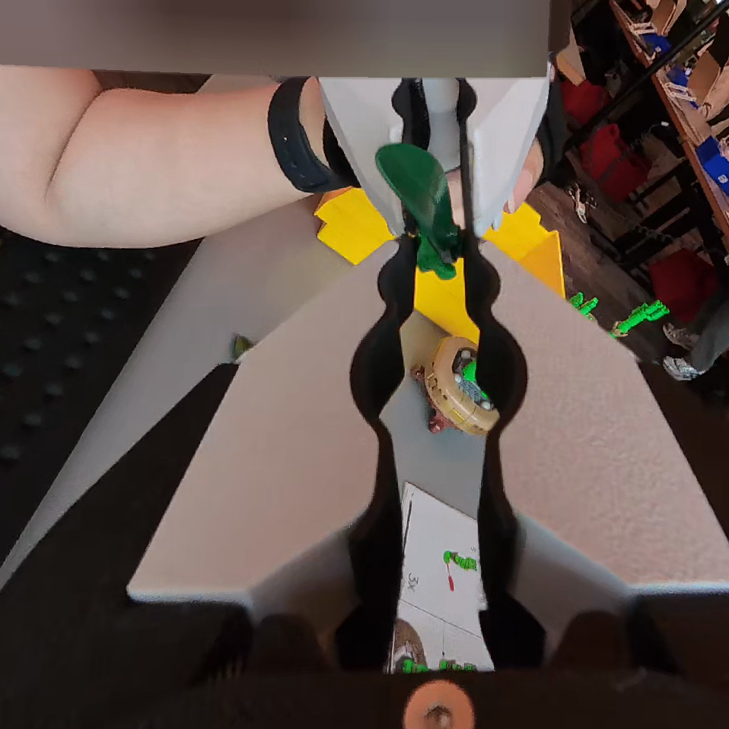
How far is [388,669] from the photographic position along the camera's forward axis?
17.94 inches

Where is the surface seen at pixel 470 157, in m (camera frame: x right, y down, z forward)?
(0.026, -0.051, 0.139)

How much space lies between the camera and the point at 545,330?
9.8 centimetres

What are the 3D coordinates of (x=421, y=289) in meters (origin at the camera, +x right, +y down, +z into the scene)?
(0.068, -0.088, 0.663)

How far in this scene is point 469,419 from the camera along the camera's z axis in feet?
1.882

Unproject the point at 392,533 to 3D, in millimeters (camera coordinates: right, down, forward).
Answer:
(4, 20, 79)

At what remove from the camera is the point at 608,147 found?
3.716 metres

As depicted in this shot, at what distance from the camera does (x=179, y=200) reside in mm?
378

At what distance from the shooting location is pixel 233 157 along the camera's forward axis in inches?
14.03

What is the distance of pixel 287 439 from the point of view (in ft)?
0.281

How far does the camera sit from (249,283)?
559mm

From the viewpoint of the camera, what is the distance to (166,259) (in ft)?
1.593
